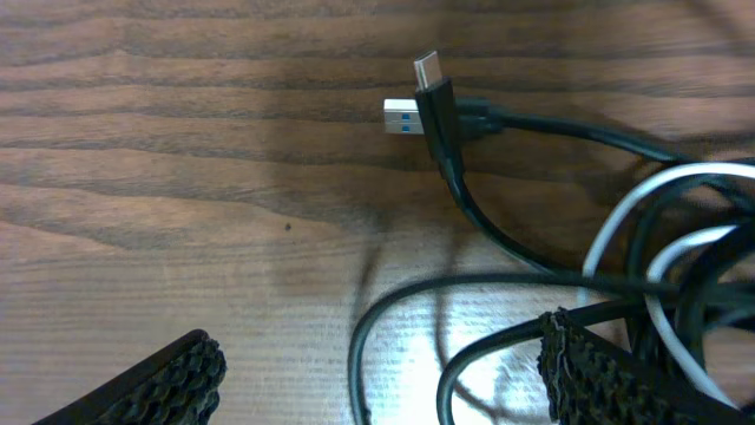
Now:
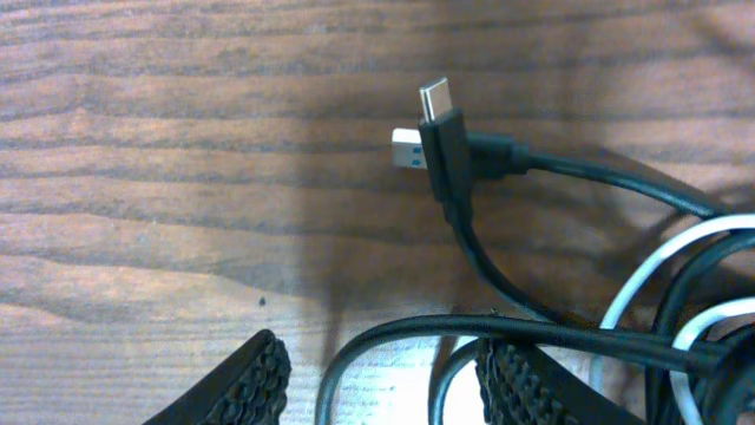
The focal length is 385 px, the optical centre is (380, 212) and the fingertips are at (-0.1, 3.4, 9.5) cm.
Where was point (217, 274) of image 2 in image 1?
[247, 202]
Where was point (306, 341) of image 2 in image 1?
[329, 262]
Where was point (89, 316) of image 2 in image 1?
[130, 243]
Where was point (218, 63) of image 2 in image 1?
[247, 6]
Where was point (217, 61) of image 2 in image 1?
[246, 4]
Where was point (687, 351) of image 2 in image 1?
[657, 283]
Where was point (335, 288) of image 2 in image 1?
[355, 213]
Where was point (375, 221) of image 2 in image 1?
[392, 151]
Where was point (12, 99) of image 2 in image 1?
[55, 42]
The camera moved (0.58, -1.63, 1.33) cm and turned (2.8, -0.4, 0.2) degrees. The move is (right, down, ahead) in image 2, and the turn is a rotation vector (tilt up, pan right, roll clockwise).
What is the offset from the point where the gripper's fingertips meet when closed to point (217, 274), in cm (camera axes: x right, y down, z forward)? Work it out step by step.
Match in image 1: (247, 202)
Lens distortion: small
Corrected for the turn = (247, 202) rotated by (-2.8, 0.4, -0.2) degrees = (250, 221)
Parallax in y = 221 - 274 = -53 px
Pixels from centre = 221 - 212 = 9 px
Depth = (focal length × move down - pixels from centre × move ahead) / parallax = (385 × (-1.63) - 9 × 1.33) / (-53) = (-627.55 - 11.97) / (-53) = -639.52 / (-53) = 12.1 cm
Right of the camera = (x - centre x) × depth / focal length = (217 - 380) × 12.1 / 385 = -5.1 cm
Down from the camera = (y - centre y) × depth / focal length = (274 - 212) × 12.1 / 385 = 1.9 cm
From the fingertips = (right, down, depth) - fingertips = (-5.1, 1.9, 12.1) - (-0.1, 3.4, 9.5) = (-5.0, -1.5, 2.6) cm
Would closing now pinch that exact spot? no
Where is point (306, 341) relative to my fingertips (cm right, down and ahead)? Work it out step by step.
Match in image 1: (329, 262)
Lens distortion: small
Corrected for the turn = (329, 262) rotated by (-2.8, 0.4, -0.2) degrees = (332, 281)
Parallax in y = 281 - 341 = -60 px
Pixels from centre = 281 - 212 = 69 px
Depth = (focal length × move down - pixels from centre × move ahead) / parallax = (385 × (-1.63) - 69 × 1.33) / (-60) = (-627.55 - 91.77) / (-60) = -719.32 / (-60) = 12.0 cm
Right of the camera = (x - centre x) × depth / focal length = (306 - 380) × 12.0 / 385 = -2.3 cm
Down from the camera = (y - centre y) × depth / focal length = (341 - 212) × 12.0 / 385 = 4.0 cm
From the fingertips = (right, down, depth) - fingertips = (-2.3, 4.0, 12.0) - (-0.1, 3.4, 9.5) = (-2.2, 0.6, 2.5) cm
Would closing now pinch that exact spot? no
